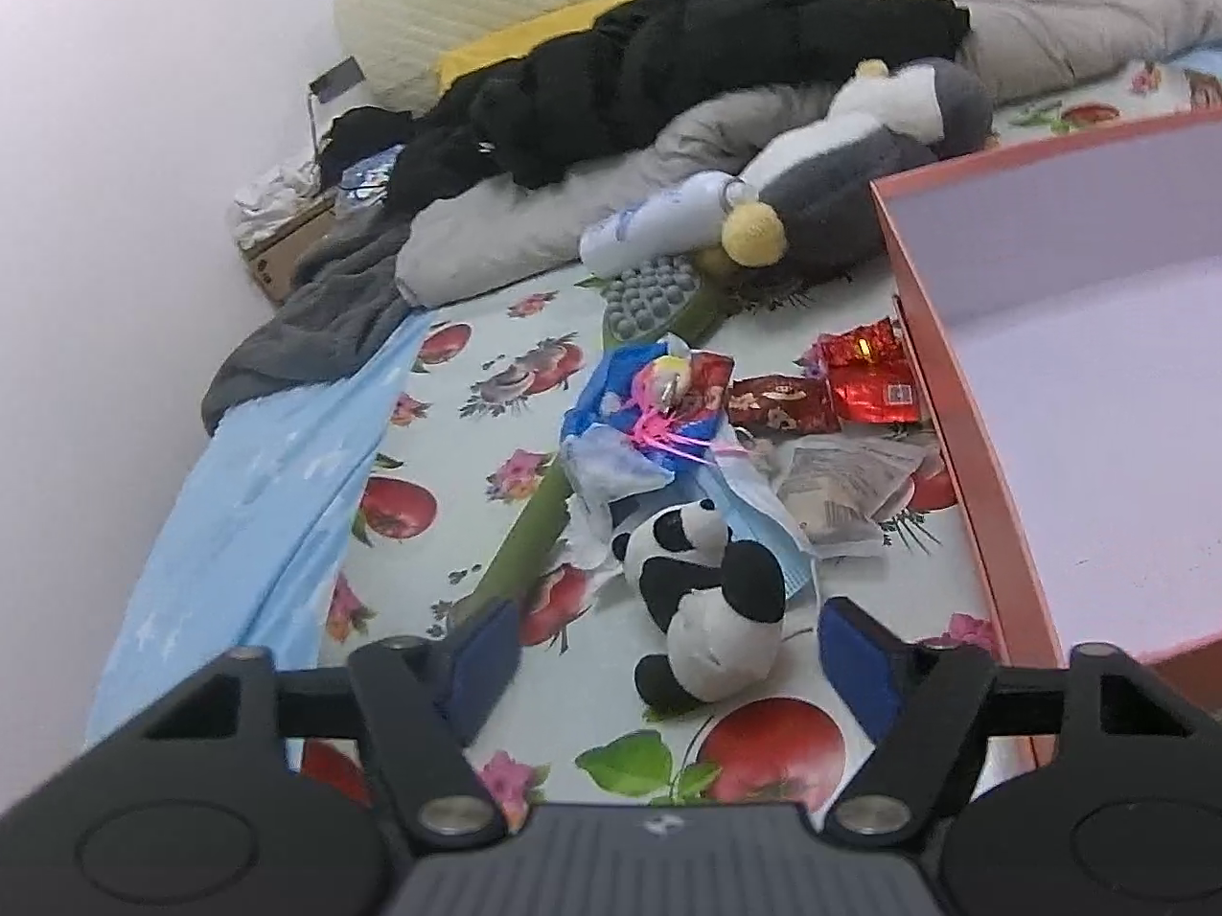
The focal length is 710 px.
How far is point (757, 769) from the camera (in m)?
0.304
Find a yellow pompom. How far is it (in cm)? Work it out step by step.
Pixel: (753, 239)
Endpoints: (749, 203), (756, 266)
Size in pixels = √((756 - 749)² + (266 - 203)²) = 63 px
Actual size ≈ 4.7 cm
Distance from the camera = focal length × actual size / size in pixels = 710 × 4.7 / 63 = 53.0 cm
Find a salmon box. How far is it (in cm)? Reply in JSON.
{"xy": [1164, 330], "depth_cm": 37.9}
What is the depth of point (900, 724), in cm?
7.2
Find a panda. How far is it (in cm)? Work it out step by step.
Pixel: (711, 589)
Endpoints: (689, 504), (719, 699)
Size in pixels = √((719 - 689)² + (699 - 504)²) = 197 px
Actual size ≈ 9.8 cm
Distance from the camera = focal length × actual size / size in pixels = 710 × 9.8 / 197 = 35.3 cm
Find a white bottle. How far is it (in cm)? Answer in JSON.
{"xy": [684, 217], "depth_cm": 54.4}
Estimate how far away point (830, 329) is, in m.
0.521
